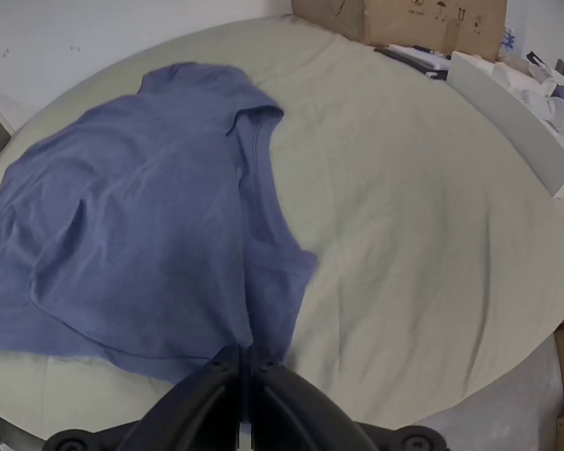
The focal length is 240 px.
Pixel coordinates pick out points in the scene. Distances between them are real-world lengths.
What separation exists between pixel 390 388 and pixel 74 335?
0.22 meters

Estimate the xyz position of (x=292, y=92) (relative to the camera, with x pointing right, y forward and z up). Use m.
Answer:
(0.019, 0.295, 0.177)

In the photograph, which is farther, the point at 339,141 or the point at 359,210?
the point at 339,141

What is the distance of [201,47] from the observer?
510mm

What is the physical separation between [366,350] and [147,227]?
0.602ft

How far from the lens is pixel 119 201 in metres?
0.19

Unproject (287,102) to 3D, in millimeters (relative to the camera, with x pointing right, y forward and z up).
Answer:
(11, 280, 153)

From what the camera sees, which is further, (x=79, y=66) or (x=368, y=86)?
(x=79, y=66)

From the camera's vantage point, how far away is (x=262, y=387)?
70 millimetres

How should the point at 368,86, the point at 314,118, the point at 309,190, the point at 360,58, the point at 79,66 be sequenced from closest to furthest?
1. the point at 309,190
2. the point at 314,118
3. the point at 368,86
4. the point at 360,58
5. the point at 79,66

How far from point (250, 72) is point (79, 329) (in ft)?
1.35

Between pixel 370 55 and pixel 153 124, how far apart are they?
1.369 feet

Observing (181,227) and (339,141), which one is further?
(339,141)

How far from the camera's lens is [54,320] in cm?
12.3

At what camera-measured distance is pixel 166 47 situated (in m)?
0.62

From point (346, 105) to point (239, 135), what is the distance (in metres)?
0.14

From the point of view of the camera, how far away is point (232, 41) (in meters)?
0.51

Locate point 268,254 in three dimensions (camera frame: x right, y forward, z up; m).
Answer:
(-0.009, 0.162, -0.020)

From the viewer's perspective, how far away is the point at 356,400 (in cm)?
11.4

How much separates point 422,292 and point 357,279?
0.05m

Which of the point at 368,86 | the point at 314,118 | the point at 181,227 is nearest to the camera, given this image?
the point at 181,227

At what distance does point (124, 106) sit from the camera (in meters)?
0.30

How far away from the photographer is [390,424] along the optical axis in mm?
104
